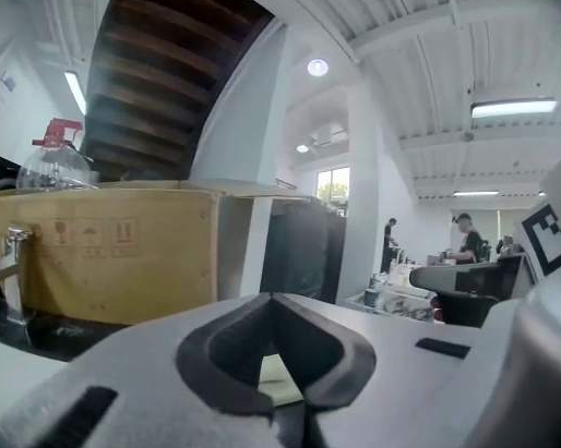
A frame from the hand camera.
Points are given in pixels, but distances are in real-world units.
Point x=307, y=202 lies at a distance from point x=257, y=238 of about 38 centimeters.
Point x=186, y=113 and point x=189, y=305 differ in depth, and the closer of them is point x=189, y=305.
The Euclidean distance from point x=189, y=305 to point x=407, y=241 measures 504 centimeters.
Of point x=281, y=305 and point x=257, y=238, the one in front from the camera's view is point x=281, y=305.
Straight-line distance, point x=281, y=305 to point x=123, y=121: 214 centimeters.
Given point x=407, y=241 and point x=123, y=121, the farther one from the lens is point x=407, y=241.
The distance between the lens and point x=307, y=202 is 91 centimeters.
